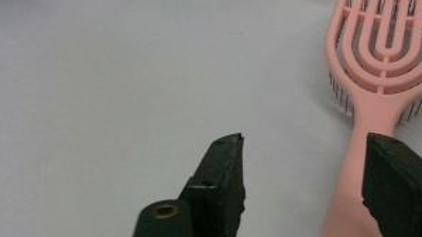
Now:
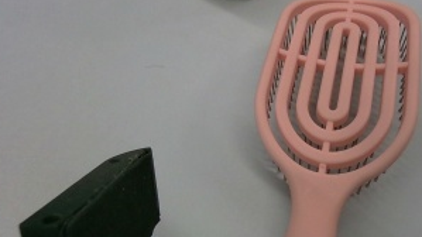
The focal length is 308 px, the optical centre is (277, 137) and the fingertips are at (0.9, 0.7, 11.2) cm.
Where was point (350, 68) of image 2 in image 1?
[402, 20]
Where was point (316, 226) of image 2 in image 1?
[377, 129]
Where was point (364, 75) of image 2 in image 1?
[414, 24]
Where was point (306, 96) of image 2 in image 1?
[366, 40]
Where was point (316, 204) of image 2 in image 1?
[376, 114]
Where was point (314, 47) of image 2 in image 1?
[371, 6]
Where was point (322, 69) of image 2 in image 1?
[379, 22]
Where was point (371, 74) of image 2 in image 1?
[420, 23]
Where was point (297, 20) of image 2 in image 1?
out of view
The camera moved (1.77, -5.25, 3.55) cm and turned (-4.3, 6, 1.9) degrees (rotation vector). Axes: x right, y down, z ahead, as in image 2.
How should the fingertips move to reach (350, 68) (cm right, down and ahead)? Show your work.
Same point in image 1: (402, 20)
Lens distortion: small
With the camera's turn undone = (402, 20) rotated by (4.3, -6, -1.9) degrees = (365, -6)
Parallax in y = -6 - 68 = -74 px
Pixels from centre = -6 - 137 = -143 px
Depth = (focal length * move down - pixels from centre * move ahead) / parallax = (308 * (-5.25) - (-143) * 3.55) / (-74) = (-1617 - (-507.65)) / (-74) = -1109.35 / (-74) = 15.0 cm
Right of the camera = (x - centre x) * depth / focal length = (350 - 277) * 15.0 / 308 = 3.6 cm
Down from the camera = (y - centre y) * depth / focal length = (68 - 137) * 15.0 / 308 = -3.4 cm
From the fingertips = (right, down, depth) - fingertips = (3.6, -3.4, 15.0) - (0.9, 0.7, 11.2) = (2.7, -4.1, 3.8) cm
Between the fingers? no
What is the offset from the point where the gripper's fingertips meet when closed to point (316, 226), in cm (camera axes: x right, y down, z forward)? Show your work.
Same point in image 1: (377, 129)
Lens distortion: small
With the camera's turn undone = (377, 129) rotated by (4.3, -6, -1.9) degrees = (342, 104)
Parallax in y = 104 - 226 = -122 px
Pixels from centre = 104 - 137 = -33 px
Depth = (focal length * move down - pixels from centre * move ahead) / parallax = (308 * (-5.25) - (-33) * 3.55) / (-122) = (-1617 - (-117.15)) / (-122) = -1499.85 / (-122) = 12.3 cm
Right of the camera = (x - centre x) * depth / focal length = (316 - 277) * 12.3 / 308 = 1.6 cm
Down from the camera = (y - centre y) * depth / focal length = (226 - 137) * 12.3 / 308 = 3.6 cm
From the fingertips = (right, down, depth) - fingertips = (1.6, 3.6, 12.3) - (0.9, 0.7, 11.2) = (0.7, 2.9, 1.1) cm
Between the fingers? no
